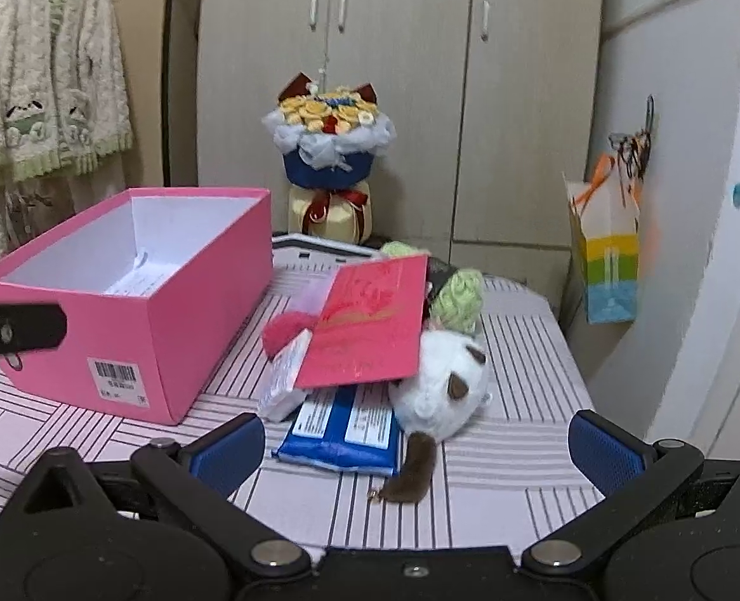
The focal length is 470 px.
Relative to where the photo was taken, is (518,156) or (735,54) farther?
(518,156)

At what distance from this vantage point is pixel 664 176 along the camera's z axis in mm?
713

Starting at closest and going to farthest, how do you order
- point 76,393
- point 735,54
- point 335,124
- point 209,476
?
point 209,476 < point 76,393 < point 735,54 < point 335,124

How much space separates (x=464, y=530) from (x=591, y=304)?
697 millimetres

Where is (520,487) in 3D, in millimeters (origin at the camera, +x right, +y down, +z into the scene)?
(99, 127, 290)

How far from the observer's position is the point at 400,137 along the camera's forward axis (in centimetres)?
114.3

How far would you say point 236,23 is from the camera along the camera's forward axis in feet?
3.399

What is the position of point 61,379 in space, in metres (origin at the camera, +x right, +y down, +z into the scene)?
(-0.254, 0.062, 0.322)

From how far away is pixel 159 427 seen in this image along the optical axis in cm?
32.9

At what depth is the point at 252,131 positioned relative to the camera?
3.788ft

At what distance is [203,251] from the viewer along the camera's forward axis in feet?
1.181

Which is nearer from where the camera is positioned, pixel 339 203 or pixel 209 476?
pixel 209 476

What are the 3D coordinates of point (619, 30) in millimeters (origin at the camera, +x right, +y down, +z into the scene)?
(613, -696, 935)

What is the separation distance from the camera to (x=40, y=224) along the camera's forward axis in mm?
1378

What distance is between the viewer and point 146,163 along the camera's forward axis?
131.0 centimetres

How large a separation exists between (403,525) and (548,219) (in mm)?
1110

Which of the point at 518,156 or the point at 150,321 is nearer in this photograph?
the point at 150,321

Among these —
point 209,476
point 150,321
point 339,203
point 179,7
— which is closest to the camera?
point 209,476

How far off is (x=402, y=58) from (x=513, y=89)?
290 millimetres

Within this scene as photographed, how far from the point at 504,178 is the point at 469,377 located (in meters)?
0.972

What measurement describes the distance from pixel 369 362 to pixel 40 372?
279mm

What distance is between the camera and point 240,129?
3.789 ft

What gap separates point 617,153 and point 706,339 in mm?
410
